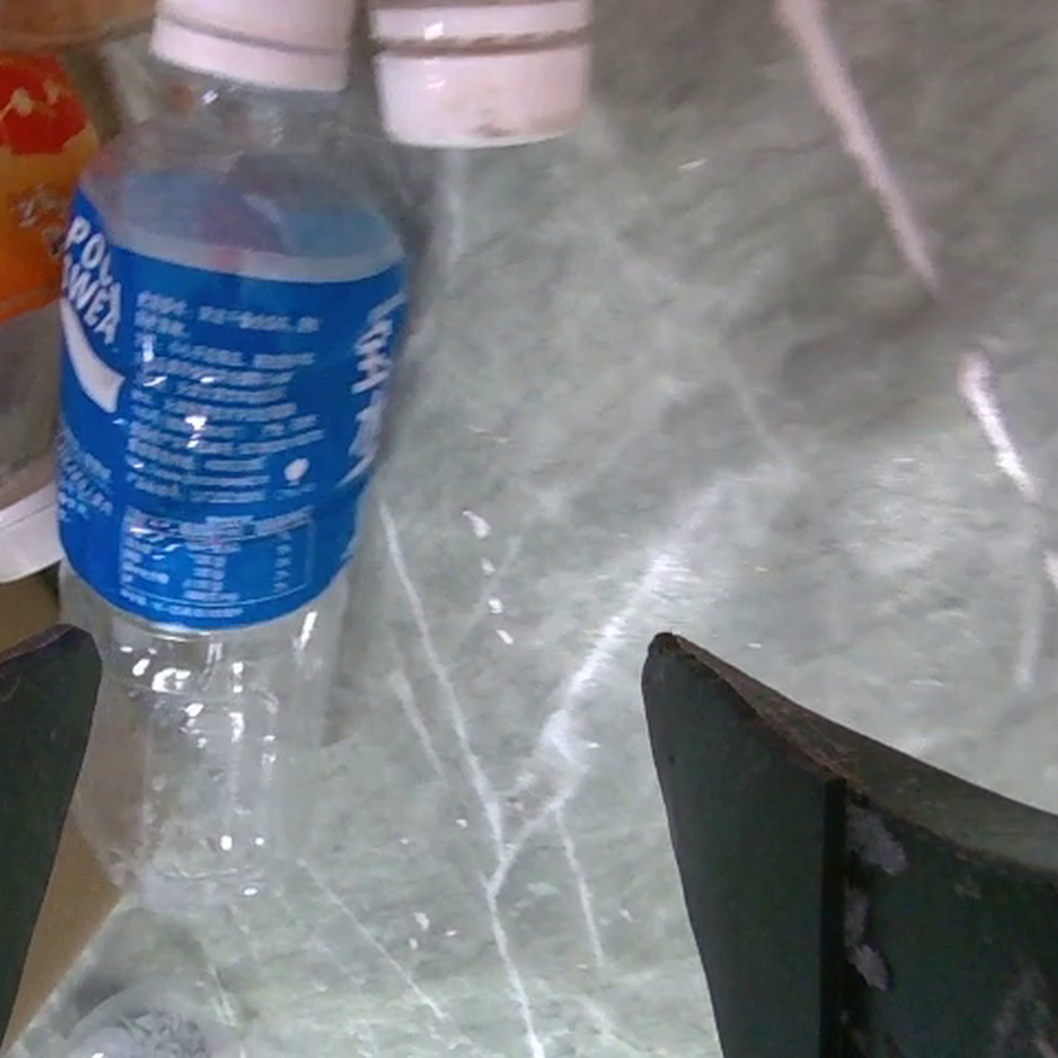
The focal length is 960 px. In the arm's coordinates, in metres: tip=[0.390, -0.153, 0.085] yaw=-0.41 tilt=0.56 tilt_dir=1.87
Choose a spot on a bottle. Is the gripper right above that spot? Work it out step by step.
Bottle: pixel (234, 270)
Where the gripper would land: (504, 476)
Error right in the picture ≈ -0.028 m
Error up in the picture ≈ 0.053 m
Picture right, in the arm's axes = (cos(yaw), sin(yaw)) = (cos(-0.41), sin(-0.41)) = (0.917, -0.399)
Picture up, in the arm's axes = (-sin(yaw), cos(yaw)) = (0.399, 0.917)
Move = error right × picture right + error up × picture up = -0.028 × (0.917, -0.399) + 0.053 × (0.399, 0.917) = (-0.005, 0.060) m
New position = tip + move = (0.390, -0.153) + (-0.005, 0.060) = (0.385, -0.093) m
Length of the move = √((-0.005)² + 0.060²) = 0.060 m
Lined up (within 0.02 m)? 0.060 ≥ 0.02, so no
